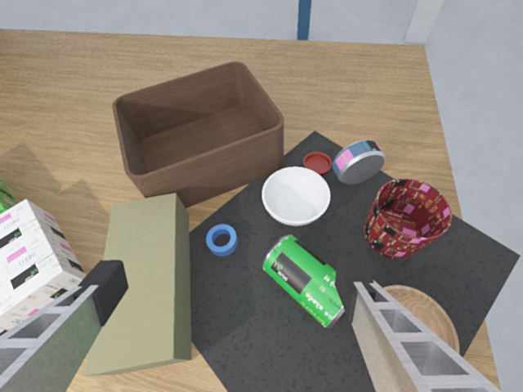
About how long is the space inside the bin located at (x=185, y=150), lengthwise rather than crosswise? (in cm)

25.4 centimetres

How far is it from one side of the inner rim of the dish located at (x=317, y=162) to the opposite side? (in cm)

4.9 centimetres

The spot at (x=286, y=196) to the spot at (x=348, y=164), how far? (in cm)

12.2 centimetres

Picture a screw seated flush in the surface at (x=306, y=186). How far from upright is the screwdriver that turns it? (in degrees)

53 degrees

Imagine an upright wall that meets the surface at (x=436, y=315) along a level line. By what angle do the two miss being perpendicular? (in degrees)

81 degrees

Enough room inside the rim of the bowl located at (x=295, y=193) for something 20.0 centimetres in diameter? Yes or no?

No

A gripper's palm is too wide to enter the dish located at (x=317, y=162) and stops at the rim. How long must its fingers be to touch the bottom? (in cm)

0.9 centimetres

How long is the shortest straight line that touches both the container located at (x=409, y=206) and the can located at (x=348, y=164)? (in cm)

5.9 centimetres

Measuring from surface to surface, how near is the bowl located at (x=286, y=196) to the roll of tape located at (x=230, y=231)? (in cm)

6.4 centimetres

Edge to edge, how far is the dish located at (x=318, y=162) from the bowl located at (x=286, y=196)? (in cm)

2.7 centimetres

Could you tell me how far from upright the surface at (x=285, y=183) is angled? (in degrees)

34 degrees

